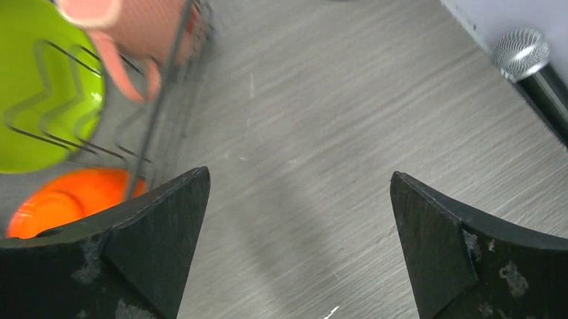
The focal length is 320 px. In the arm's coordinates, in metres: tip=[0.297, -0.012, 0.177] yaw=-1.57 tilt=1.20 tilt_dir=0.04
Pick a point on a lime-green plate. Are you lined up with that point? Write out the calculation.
Lime-green plate: at (28, 21)
Spot straight below the gripper: (315, 213)
Offset right in the picture: about -0.231 m
Offset up in the picture: about 0.145 m
Picture right, in the arm's axes = (cos(yaw), sin(yaw)) = (cos(-1.57), sin(-1.57)) = (0.001, -1.000)
Picture up, in the arm's axes = (-sin(yaw), cos(yaw)) = (1.000, 0.001)
Move = offset right * picture right + offset up * picture up = -0.231 * (0.001, -1.000) + 0.145 * (1.000, 0.001) = (0.145, 0.231) m
Target = tip + move = (0.297, -0.012) + (0.145, 0.231) = (0.442, 0.219) m
Length of the move = sqrt(0.145^2 + 0.231^2) = 0.273 m
Lined up (within 0.02 m)? 0.273 >= 0.02, so no
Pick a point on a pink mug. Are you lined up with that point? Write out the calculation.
Pink mug: at (121, 2)
Spot straight below the gripper: (315, 213)
Offset right in the picture: about -0.128 m
Offset up in the picture: about 0.132 m
Picture right, in the arm's axes = (cos(yaw), sin(yaw)) = (cos(-1.57), sin(-1.57)) = (0.001, -1.000)
Picture up, in the arm's axes = (-sin(yaw), cos(yaw)) = (1.000, 0.001)
Move = offset right * picture right + offset up * picture up = -0.128 * (0.001, -1.000) + 0.132 * (1.000, 0.001) = (0.132, 0.128) m
Target = tip + move = (0.297, -0.012) + (0.132, 0.128) = (0.429, 0.116) m
Length of the move = sqrt(0.132^2 + 0.128^2) = 0.184 m
Lined up (within 0.02 m)? 0.184 >= 0.02, so no
